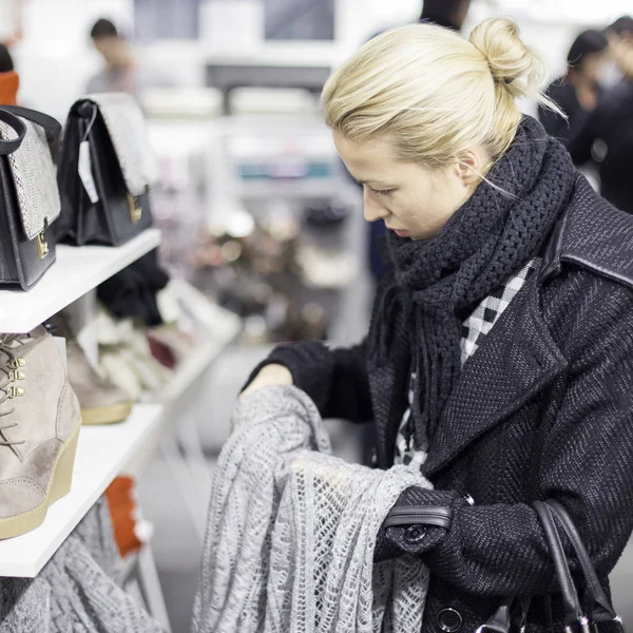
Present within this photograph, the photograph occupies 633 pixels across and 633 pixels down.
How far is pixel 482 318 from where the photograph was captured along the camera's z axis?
116cm

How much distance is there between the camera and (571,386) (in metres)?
1.04

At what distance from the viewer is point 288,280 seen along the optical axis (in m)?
3.81

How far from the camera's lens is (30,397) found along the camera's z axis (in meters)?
1.07

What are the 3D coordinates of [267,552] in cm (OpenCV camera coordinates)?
(-8, 36, 122)

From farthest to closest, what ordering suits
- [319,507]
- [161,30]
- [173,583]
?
[161,30] > [173,583] > [319,507]

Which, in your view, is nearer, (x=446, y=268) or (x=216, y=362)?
(x=446, y=268)

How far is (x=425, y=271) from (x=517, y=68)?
1.04ft

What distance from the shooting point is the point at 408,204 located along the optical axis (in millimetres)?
1144

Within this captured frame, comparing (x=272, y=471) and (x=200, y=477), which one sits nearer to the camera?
(x=272, y=471)

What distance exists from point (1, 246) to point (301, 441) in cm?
55

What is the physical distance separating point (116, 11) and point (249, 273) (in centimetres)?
202

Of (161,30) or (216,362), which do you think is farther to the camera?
(161,30)

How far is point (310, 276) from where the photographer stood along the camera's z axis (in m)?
3.65

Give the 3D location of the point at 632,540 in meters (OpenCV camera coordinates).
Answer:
(1.05, 0.75, 2.63)

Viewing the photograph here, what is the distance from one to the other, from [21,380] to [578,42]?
89.0 inches

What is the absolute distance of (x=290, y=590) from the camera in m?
1.17

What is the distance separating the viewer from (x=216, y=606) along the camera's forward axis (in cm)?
124

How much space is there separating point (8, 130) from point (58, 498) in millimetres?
517

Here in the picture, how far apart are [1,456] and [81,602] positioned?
0.33 metres

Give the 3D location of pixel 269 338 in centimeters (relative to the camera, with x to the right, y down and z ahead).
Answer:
(-22, 10, 377)

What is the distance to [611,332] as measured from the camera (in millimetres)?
1001

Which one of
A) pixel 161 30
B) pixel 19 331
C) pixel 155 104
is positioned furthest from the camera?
pixel 161 30
